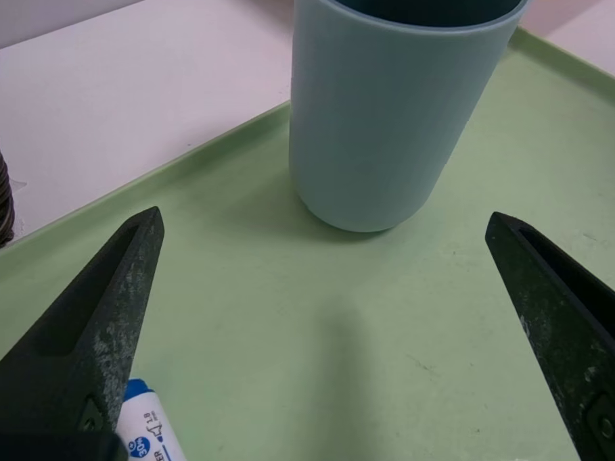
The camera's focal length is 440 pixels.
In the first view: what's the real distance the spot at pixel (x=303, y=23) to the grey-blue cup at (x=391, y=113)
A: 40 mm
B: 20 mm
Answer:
A: 40 mm
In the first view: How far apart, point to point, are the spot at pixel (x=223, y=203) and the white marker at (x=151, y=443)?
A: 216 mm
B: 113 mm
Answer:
B: 113 mm
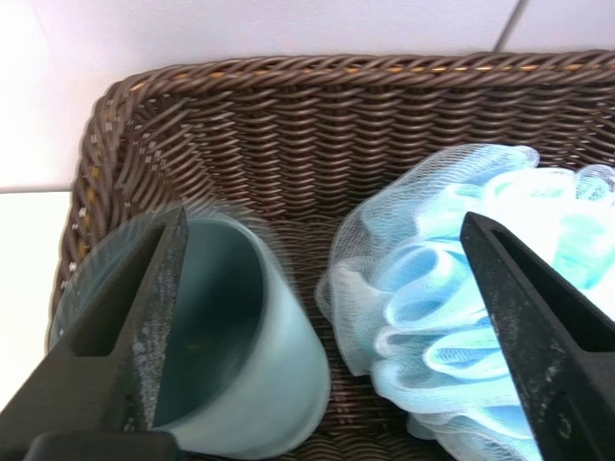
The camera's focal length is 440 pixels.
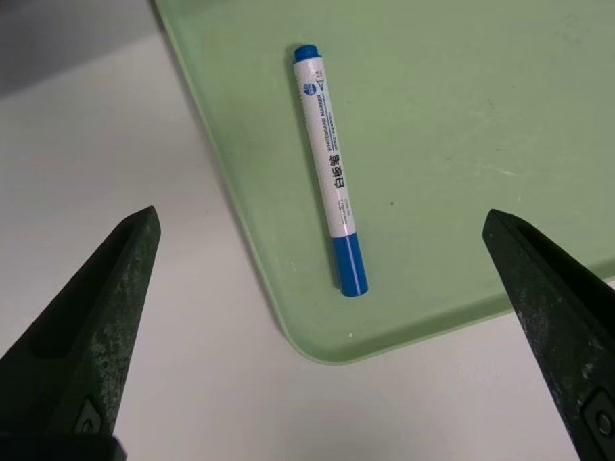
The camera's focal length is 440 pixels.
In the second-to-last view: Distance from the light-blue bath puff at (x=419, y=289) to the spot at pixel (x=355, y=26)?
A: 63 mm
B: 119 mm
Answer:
B: 119 mm
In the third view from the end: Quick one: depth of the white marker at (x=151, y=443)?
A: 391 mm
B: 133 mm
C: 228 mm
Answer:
B: 133 mm
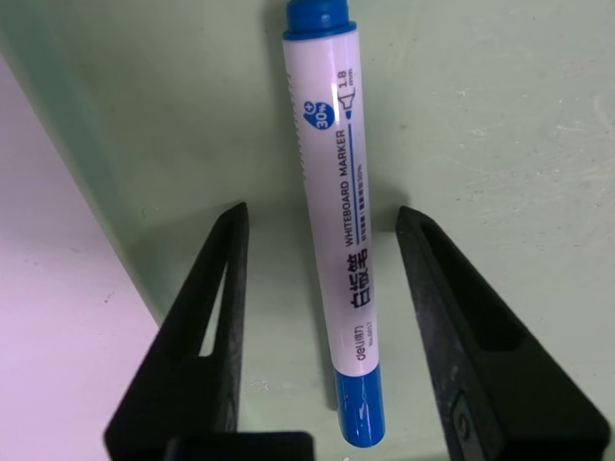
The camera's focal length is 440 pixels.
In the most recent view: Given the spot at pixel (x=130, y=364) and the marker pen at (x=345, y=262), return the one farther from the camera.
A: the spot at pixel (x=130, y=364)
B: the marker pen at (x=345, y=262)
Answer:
A: the spot at pixel (x=130, y=364)
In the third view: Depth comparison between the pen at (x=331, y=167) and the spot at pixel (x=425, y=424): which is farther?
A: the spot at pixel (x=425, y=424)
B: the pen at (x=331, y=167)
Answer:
A: the spot at pixel (x=425, y=424)
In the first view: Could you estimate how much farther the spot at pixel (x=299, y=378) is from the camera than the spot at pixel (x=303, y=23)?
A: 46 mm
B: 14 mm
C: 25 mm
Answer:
C: 25 mm
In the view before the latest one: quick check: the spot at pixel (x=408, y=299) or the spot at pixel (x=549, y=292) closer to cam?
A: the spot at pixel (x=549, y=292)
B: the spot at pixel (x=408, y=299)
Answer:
A: the spot at pixel (x=549, y=292)
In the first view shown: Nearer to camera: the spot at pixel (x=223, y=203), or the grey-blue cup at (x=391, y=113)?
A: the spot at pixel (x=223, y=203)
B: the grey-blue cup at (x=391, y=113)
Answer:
B: the grey-blue cup at (x=391, y=113)
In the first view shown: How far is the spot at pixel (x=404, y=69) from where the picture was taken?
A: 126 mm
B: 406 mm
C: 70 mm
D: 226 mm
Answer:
A: 126 mm
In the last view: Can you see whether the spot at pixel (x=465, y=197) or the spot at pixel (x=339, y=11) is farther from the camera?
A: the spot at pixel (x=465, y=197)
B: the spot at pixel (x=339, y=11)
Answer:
A: the spot at pixel (x=465, y=197)
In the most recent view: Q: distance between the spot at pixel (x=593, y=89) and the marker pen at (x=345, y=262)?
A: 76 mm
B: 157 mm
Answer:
A: 76 mm
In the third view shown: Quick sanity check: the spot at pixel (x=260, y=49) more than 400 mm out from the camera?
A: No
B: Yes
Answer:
A: No
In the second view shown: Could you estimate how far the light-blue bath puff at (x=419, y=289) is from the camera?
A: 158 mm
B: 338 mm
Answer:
A: 158 mm
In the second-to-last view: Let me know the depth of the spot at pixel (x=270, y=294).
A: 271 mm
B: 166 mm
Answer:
A: 271 mm
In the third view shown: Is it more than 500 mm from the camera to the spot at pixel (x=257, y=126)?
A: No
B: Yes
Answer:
A: No
